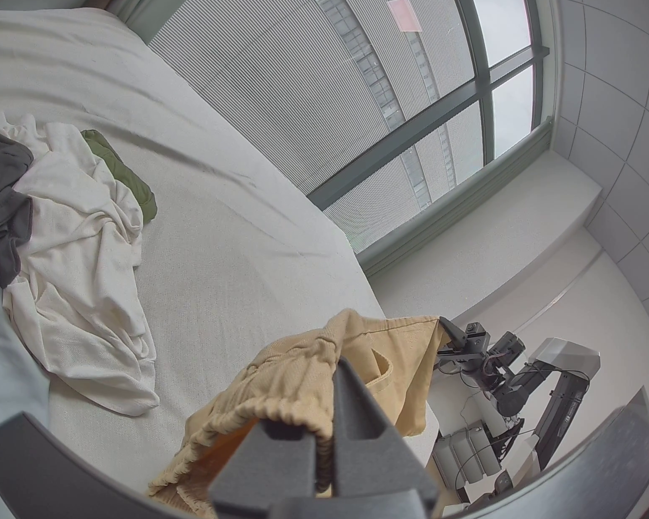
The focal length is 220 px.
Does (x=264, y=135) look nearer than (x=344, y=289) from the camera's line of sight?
No

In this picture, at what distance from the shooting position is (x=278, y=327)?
0.402 m

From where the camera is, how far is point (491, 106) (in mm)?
1280

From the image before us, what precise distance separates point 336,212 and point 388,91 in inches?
36.39

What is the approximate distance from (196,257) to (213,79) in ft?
3.395

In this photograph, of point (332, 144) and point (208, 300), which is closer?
point (208, 300)

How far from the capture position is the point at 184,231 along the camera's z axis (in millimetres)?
318

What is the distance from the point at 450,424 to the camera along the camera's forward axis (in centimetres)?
194.8

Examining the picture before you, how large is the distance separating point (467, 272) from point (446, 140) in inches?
47.62

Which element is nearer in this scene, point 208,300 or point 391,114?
point 208,300

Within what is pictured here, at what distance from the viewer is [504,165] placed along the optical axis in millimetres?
1640

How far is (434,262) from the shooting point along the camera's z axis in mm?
2048

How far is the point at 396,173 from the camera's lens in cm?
153.5

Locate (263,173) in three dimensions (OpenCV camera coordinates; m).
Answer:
(-0.253, -0.359, 0.847)

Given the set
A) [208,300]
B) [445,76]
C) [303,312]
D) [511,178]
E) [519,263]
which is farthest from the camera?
[511,178]

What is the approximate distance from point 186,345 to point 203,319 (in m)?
0.050

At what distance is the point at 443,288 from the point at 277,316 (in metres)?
1.963

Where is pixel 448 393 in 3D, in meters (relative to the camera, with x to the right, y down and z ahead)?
(1.423, 1.557, 2.095)

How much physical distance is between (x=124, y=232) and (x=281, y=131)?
1.184 metres

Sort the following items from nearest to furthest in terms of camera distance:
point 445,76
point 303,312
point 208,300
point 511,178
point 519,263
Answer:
point 208,300 < point 303,312 < point 445,76 < point 519,263 < point 511,178

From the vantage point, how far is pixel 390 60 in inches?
37.70

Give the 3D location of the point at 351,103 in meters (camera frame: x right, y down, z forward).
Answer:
(0.168, -0.940, 1.120)

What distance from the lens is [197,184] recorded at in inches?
16.00
